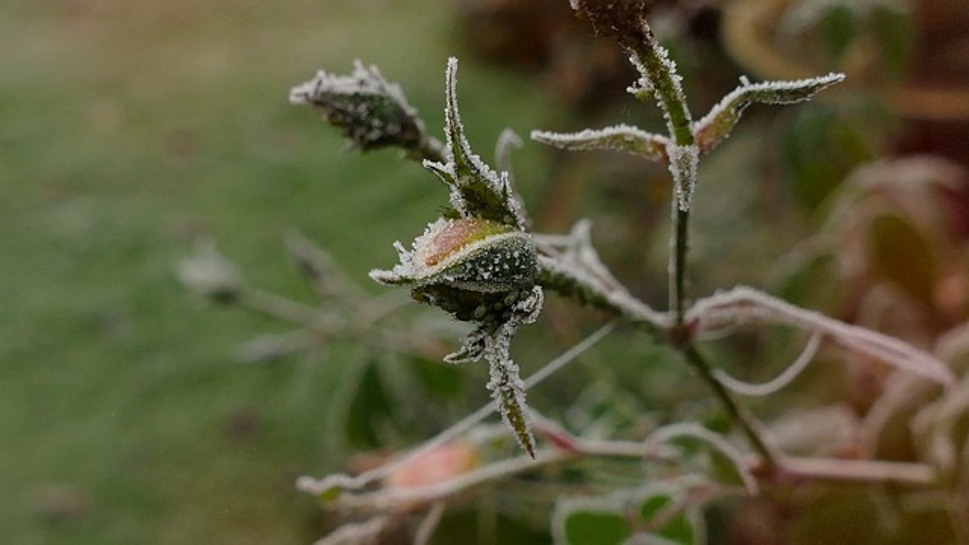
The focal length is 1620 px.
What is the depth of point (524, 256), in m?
0.17
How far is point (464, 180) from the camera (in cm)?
17.2
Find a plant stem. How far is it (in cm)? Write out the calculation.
Location: (679, 264)
Edges: (674, 196), (677, 326)
Apparent size = sqrt((677 - 674)^2 + (326 - 196)^2) = 130 px
Actual size: about 1.6 cm
Distance from the camera = focal length * actual size / apparent size = 1620 * 1.6 / 130 = 19.9 cm
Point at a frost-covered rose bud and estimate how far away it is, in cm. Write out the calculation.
Location: (476, 265)
Edges: (448, 62), (530, 453)
Apparent size = sqrt((530 - 448)^2 + (453 - 62)^2) = 400 px
Actual size: about 4.2 cm
Distance from the camera = focal length * actual size / apparent size = 1620 * 4.2 / 400 = 17.0 cm
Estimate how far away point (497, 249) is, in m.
0.17
